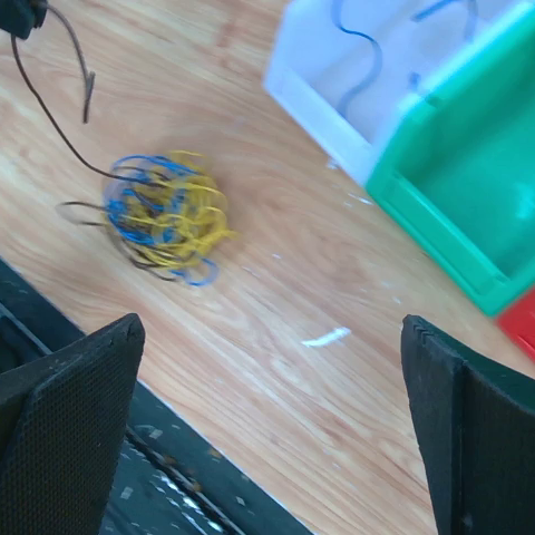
Question: Want the white bin at 429,39 farther from the image centre? Push it from which side, right or left?
1: right 2: left
Answer: 2

Question: If you stood where the camera is, facing the same way, which way, right or left, would you turn your head to look straight at the white bin at 429,39?
1: right 2: left
Answer: 1

